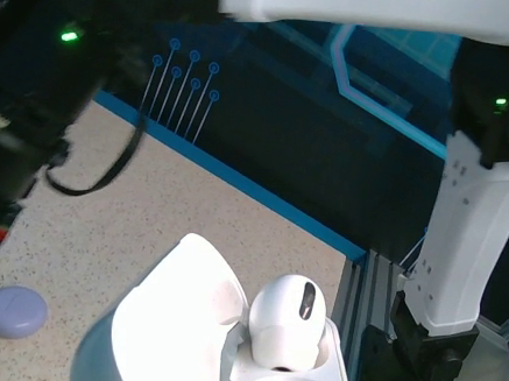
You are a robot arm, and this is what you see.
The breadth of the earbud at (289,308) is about 1.5 cm.
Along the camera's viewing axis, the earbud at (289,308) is 8.7 cm out.
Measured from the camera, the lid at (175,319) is 7.3 cm away.
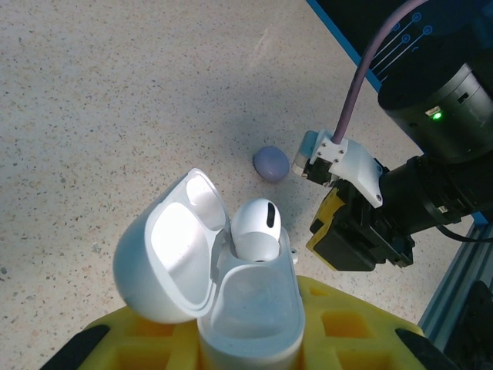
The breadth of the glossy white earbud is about 1.4 cm.
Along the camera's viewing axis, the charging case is 6.1 cm out.
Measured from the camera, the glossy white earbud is 8.2 cm away.
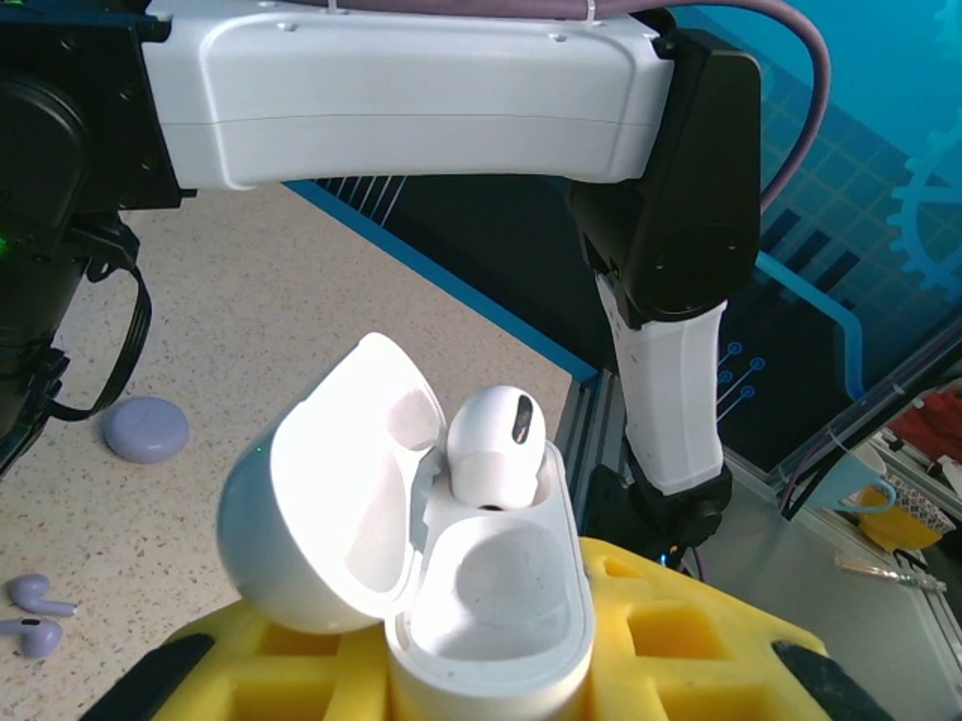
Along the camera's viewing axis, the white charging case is 6.0 cm out.
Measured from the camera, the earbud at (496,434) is 8.6 cm away.
